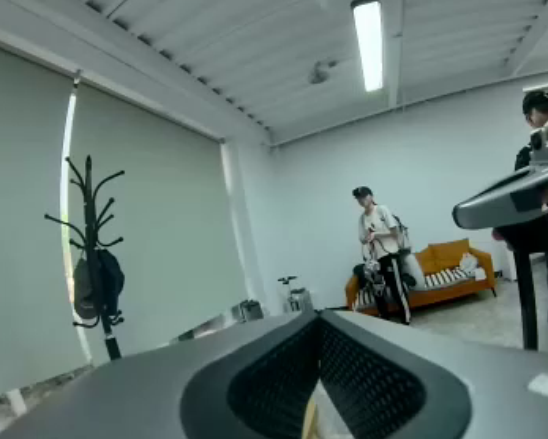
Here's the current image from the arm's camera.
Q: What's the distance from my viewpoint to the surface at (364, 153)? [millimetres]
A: around 3187 millimetres
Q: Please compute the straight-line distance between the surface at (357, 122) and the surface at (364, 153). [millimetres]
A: around 513 millimetres
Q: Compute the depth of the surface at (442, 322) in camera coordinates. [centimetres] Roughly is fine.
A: around 197 centimetres
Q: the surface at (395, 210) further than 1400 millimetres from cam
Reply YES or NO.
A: YES
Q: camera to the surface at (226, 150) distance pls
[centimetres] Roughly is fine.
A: around 290 centimetres
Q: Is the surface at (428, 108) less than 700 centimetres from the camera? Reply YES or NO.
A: YES
